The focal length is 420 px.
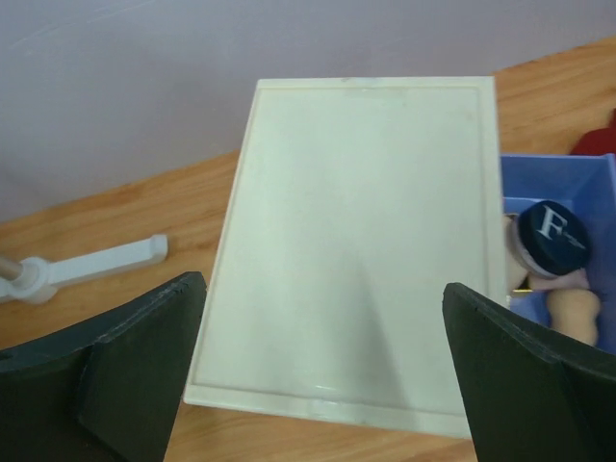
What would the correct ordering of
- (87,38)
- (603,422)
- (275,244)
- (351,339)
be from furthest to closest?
(87,38), (275,244), (351,339), (603,422)

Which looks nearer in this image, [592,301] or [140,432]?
[140,432]

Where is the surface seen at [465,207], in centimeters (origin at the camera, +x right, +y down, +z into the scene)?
(9.3, -1.4, 24.2)

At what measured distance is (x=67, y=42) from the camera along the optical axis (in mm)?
414

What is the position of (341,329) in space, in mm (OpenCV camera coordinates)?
(18, 54, 225)

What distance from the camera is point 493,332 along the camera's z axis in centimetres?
10.3

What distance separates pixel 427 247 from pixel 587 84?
0.48 m

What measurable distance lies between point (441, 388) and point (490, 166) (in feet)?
0.44

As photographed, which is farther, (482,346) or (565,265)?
(565,265)

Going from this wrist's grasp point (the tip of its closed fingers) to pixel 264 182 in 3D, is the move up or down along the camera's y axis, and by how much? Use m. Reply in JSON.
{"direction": "up", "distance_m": 0.052}

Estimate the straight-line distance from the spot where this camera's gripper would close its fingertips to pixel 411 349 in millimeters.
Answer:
91

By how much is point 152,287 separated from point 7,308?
0.666 feet

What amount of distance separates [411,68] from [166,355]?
521mm

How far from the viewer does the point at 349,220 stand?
9.92 inches

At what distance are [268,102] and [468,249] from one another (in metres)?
0.18

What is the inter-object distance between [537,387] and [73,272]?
570 millimetres

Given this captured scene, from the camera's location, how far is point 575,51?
568mm

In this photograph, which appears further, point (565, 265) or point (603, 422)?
point (565, 265)

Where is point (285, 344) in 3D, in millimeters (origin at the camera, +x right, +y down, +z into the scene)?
(-12, 62, 227)

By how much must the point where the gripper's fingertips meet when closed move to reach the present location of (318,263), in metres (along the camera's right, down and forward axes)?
(0.001, -0.001, 0.095)

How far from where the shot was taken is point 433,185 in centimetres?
25.2

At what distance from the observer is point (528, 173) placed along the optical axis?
14.16 inches

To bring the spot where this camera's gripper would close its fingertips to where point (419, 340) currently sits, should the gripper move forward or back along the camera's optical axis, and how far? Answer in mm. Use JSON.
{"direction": "forward", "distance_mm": 66}

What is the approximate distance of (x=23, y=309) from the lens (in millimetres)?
551

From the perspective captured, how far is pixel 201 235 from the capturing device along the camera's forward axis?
0.55 meters

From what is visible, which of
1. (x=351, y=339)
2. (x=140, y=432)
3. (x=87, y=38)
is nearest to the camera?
(x=140, y=432)

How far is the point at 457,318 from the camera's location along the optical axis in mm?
131
